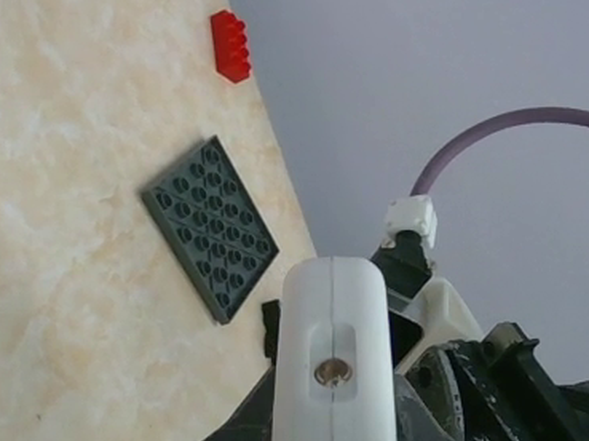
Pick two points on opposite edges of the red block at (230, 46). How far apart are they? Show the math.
Physical span ~ 7.3 cm
Edge pixels: (226, 9), (235, 82)
Span in pixels = sqrt((235 - 226)**2 + (82 - 9)**2) = 74 px
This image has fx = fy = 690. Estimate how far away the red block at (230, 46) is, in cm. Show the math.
Depth = focal length * physical span / span in pixels = 690 * 7.3 / 74 = 68.1 cm
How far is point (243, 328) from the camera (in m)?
0.62
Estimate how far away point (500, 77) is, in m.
0.72
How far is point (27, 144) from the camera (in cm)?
45.1
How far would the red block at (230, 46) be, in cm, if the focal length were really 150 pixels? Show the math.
Depth = focal length * physical span / span in pixels = 150 * 7.3 / 74 = 14.8 cm
